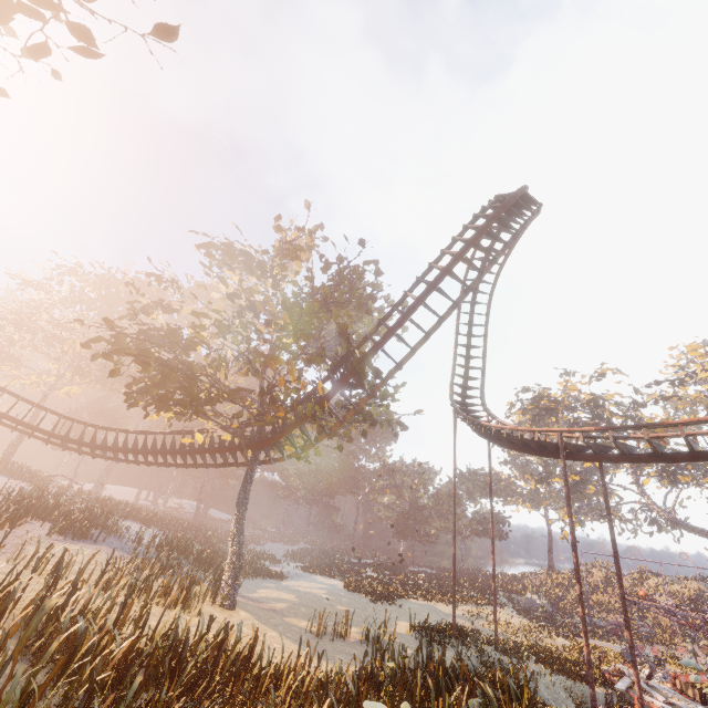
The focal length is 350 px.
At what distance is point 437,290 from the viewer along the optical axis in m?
15.4

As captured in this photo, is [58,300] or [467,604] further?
[58,300]

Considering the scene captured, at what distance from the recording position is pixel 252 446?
18.0 m

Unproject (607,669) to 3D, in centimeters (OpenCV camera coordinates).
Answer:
(1170, 1455, 1631)

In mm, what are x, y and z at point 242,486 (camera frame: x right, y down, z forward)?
(-5609, 6669, 17859)

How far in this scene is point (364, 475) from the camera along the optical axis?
6894 cm

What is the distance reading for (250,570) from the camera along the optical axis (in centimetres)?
2577

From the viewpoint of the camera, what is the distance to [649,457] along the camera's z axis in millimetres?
11961

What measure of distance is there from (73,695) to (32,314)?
4369 cm

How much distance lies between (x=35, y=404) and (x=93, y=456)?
509 centimetres

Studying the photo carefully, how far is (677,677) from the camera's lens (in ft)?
53.7

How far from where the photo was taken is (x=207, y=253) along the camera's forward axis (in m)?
16.3

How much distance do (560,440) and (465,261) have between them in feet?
27.0

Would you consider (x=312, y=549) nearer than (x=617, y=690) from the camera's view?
No

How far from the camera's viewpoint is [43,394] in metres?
39.4

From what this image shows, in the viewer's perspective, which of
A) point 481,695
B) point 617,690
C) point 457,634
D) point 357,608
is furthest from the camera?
point 357,608

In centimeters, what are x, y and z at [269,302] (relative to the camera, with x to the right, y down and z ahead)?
(-356, -216, 1489)

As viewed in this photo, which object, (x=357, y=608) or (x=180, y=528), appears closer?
(x=357, y=608)

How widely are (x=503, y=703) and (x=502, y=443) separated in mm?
10321

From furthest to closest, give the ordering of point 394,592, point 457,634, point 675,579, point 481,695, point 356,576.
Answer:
point 675,579
point 356,576
point 394,592
point 457,634
point 481,695

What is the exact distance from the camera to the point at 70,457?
7600cm

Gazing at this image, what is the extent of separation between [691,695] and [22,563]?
2570cm

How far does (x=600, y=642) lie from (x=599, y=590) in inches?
777
